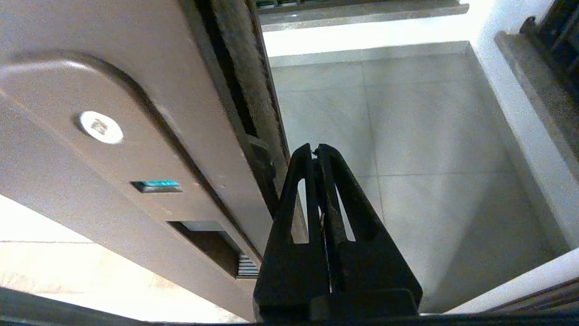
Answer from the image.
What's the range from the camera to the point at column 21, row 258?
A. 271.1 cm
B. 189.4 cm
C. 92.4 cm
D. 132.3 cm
D.
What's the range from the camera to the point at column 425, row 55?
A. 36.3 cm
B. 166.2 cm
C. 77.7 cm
B.
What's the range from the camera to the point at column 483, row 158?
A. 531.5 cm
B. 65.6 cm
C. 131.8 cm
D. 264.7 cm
C.
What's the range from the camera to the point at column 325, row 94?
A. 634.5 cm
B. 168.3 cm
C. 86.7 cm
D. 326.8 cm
B.
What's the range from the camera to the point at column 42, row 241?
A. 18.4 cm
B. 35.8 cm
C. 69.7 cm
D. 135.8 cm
D.
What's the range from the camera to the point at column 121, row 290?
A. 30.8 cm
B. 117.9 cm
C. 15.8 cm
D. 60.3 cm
B.
